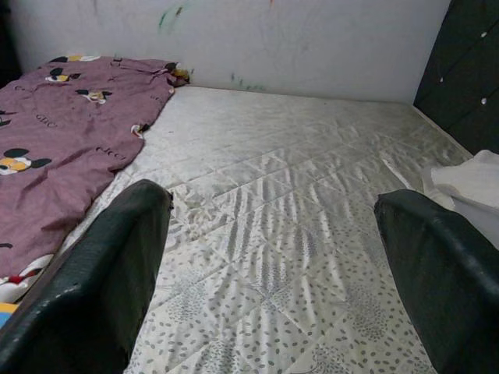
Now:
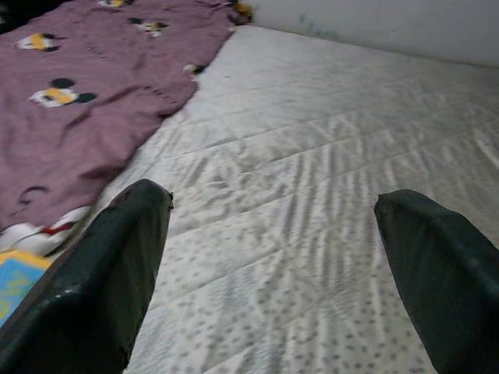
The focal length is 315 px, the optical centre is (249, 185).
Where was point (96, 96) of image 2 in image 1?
[50, 160]
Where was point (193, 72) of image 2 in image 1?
[139, 131]
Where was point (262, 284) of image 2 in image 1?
[212, 294]
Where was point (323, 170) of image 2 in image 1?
[259, 198]
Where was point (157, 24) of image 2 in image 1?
[103, 93]
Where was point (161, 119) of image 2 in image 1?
[113, 174]
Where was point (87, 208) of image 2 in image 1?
[51, 256]
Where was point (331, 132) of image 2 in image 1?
[264, 167]
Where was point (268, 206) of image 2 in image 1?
[214, 233]
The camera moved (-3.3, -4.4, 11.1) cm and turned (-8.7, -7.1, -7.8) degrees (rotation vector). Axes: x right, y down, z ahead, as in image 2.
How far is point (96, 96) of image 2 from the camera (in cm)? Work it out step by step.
Match in image 1: (50, 160)
Lens distortion: small
Corrected for the turn = (50, 160) rotated by (8.7, 7.1, 7.8) degrees = (104, 91)
Shift in x = 104 - 96 = 8 px, too small to triangulate
Depth: about 74.6 cm
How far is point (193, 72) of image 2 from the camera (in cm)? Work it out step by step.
Match in image 1: (139, 131)
Lens distortion: small
Corrected for the turn = (139, 131) rotated by (8.7, 7.1, 7.8) degrees = (189, 71)
Shift in x = 189 - 193 = -4 px, too small to triangulate
Depth: about 90.4 cm
